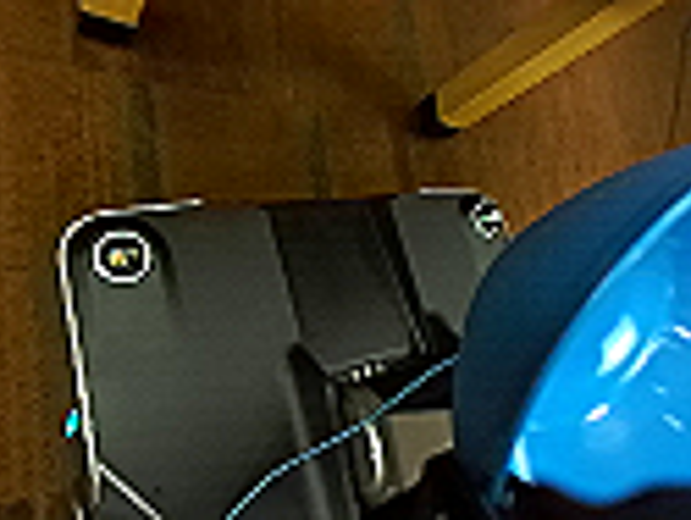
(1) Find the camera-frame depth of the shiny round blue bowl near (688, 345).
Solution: 6.7 inches.
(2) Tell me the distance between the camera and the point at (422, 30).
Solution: 48.9 inches.
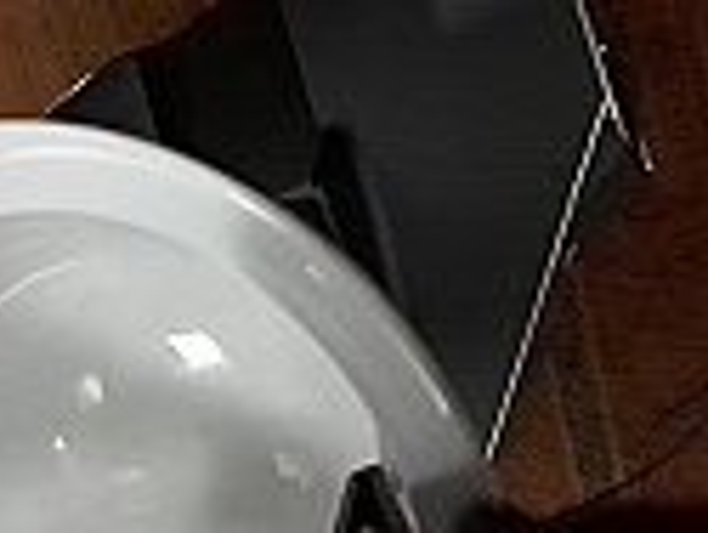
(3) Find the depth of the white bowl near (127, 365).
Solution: 6.2 inches.
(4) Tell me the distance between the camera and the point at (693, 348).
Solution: 25.2 inches.
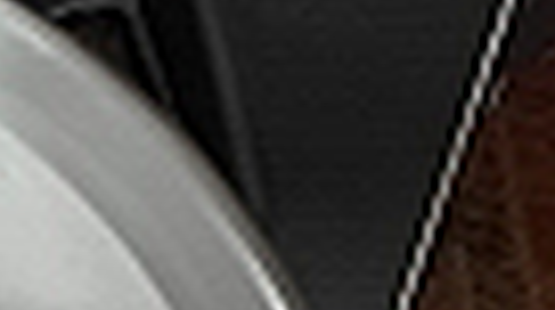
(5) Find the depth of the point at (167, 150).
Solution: 4.2 inches.
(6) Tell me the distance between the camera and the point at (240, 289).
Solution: 4.2 inches.
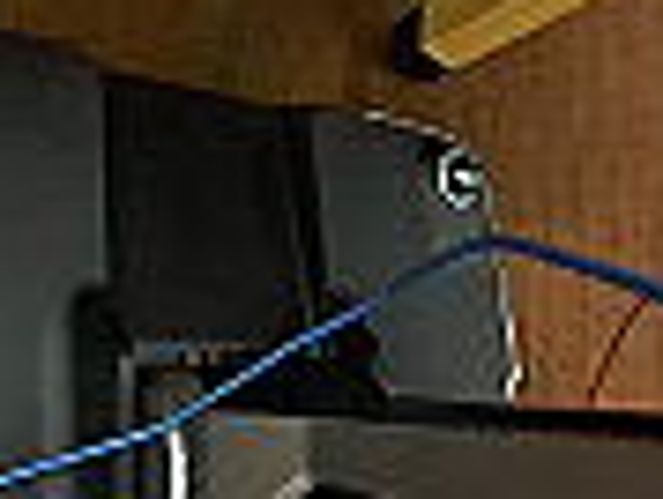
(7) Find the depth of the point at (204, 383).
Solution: 15.7 inches.
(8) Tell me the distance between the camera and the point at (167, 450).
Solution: 14.7 inches.
